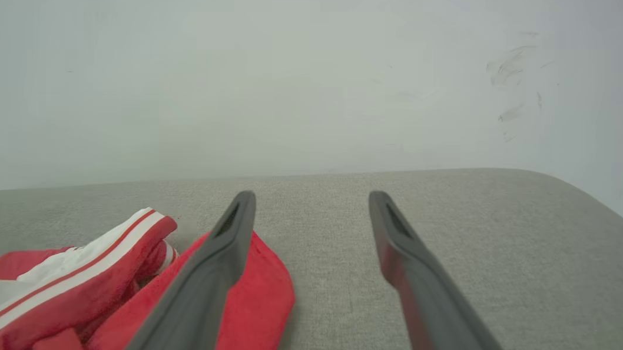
Along the camera's viewing axis, the spot at (436, 96) is 55 cm out.
Comparing the spot at (325, 206) and the spot at (340, 113), the smaller distance from the camera belongs to the spot at (325, 206).
The estimated depth of the spot at (13, 16) from the camera is 52 cm.
From the viewpoint of this photo, the spot at (72, 53) is 54 cm away.
Relative to the camera, the spot at (356, 162) sits at a depth of 62 cm.
The depth of the spot at (448, 307) is 6 cm.
The real-world distance between the spot at (325, 206) and the spot at (72, 53) is approximately 60 cm.
The distance separating the spot at (448, 307) and the spot at (436, 96) is roughly 56 cm.
